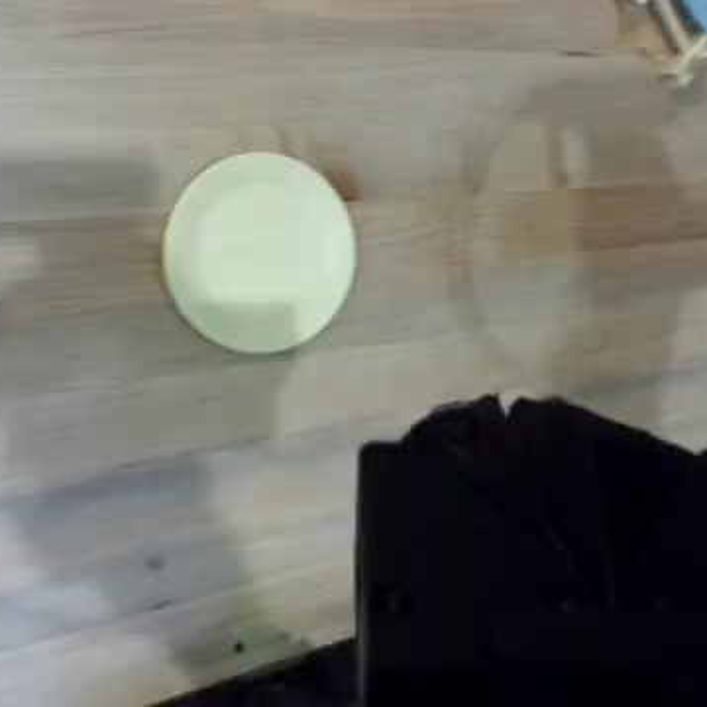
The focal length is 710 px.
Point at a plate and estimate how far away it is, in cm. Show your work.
Pixel: (258, 236)
Edges: (259, 154), (259, 352)
Size in the image = 352 - 154 = 198 px
Physical size ≈ 11.5 cm
Depth = focal length × physical size / size in the image = 710 × 11.5 / 198 = 41.2 cm
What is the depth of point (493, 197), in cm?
48.4
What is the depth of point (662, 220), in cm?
54.8
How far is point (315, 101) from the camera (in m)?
0.42
